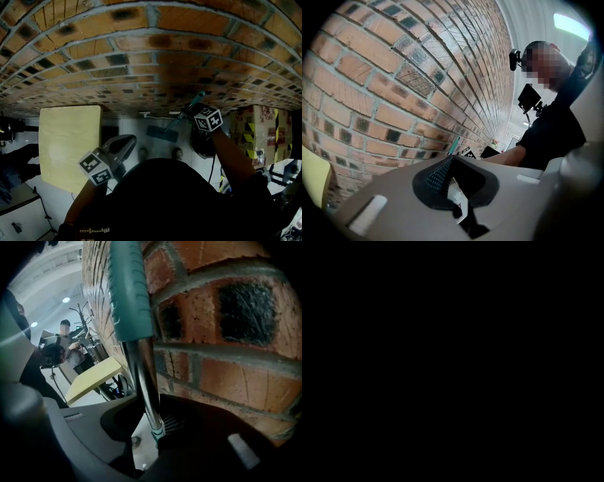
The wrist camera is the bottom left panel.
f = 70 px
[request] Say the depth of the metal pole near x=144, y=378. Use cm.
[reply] 7.5 cm.
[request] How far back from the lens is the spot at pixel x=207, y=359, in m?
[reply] 0.058 m.
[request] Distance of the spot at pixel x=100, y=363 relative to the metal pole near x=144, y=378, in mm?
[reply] 1030 mm.
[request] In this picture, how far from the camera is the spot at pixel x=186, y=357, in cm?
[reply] 7.5 cm.
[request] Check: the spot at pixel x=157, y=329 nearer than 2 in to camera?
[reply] No.
